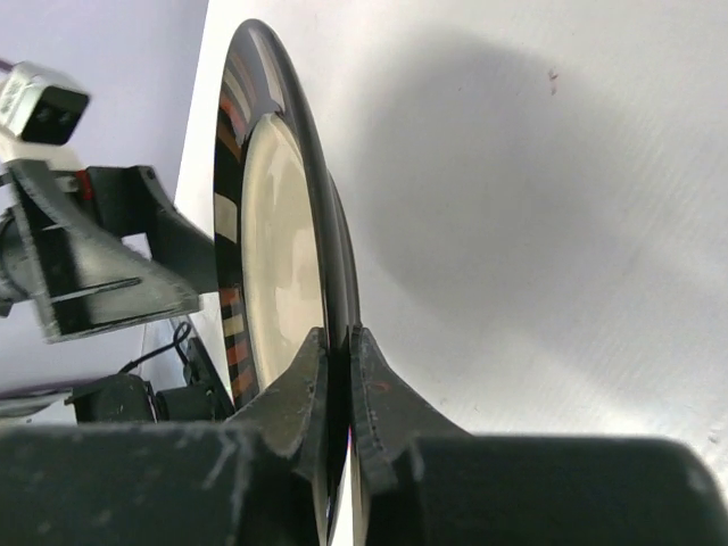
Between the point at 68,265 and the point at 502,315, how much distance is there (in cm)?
22.8

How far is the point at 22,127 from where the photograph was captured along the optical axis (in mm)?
269

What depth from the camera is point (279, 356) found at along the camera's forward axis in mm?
228

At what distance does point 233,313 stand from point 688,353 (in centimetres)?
20.7

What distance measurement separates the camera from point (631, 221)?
202 millimetres

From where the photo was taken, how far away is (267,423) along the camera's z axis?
7.6cm

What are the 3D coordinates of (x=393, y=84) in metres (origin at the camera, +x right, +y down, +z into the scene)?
(0.017, -0.119, 0.310)

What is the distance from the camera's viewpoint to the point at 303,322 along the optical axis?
0.651ft

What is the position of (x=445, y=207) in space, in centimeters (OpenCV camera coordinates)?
(4.4, -3.7, 27.8)

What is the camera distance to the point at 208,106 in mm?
571

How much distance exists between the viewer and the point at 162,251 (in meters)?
0.327

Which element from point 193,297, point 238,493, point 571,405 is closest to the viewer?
point 238,493

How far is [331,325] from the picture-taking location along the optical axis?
0.405 ft

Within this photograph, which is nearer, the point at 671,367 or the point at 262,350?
the point at 671,367

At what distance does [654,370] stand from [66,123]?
34.1 centimetres

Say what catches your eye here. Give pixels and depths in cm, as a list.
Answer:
- plate (278, 249): 21.5 cm

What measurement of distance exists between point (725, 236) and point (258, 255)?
188 millimetres

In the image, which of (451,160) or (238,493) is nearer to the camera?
(238,493)
